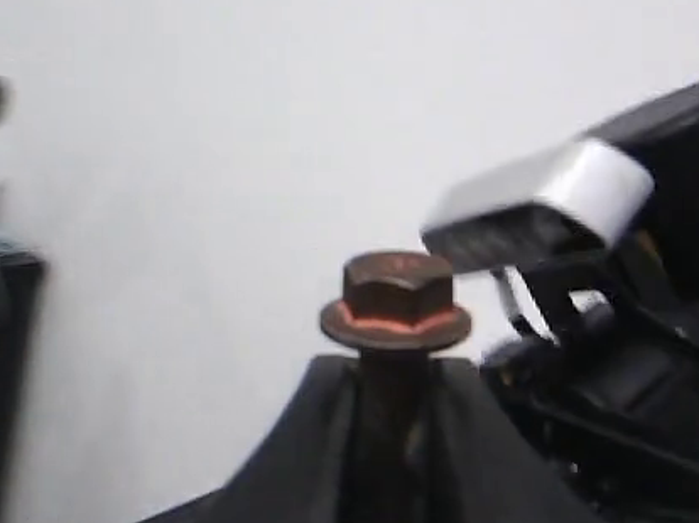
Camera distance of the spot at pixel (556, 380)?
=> approximately 250 millimetres
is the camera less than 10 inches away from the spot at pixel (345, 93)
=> nope
